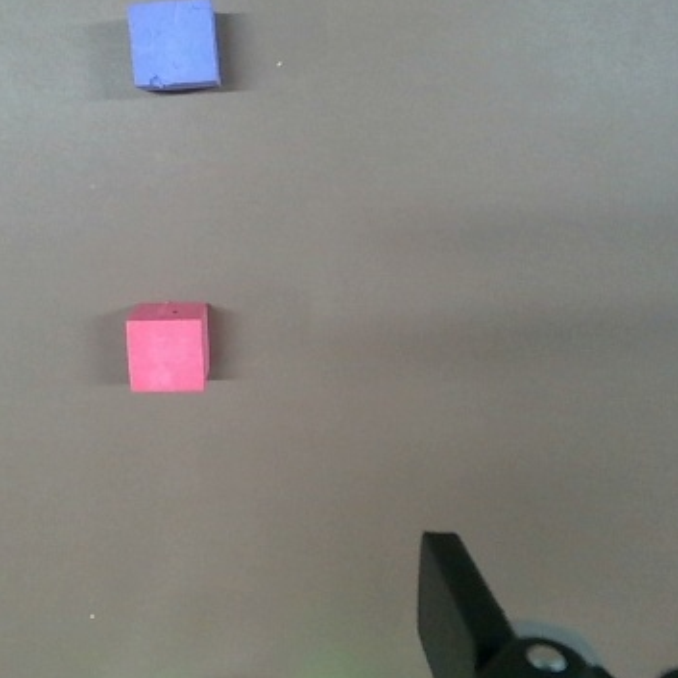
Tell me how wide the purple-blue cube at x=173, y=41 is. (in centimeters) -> 6.4 cm
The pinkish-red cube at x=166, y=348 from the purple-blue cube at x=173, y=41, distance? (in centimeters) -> 23.2 cm
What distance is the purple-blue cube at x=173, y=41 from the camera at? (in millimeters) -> 539 mm
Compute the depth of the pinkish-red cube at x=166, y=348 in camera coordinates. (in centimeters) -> 58.9 cm
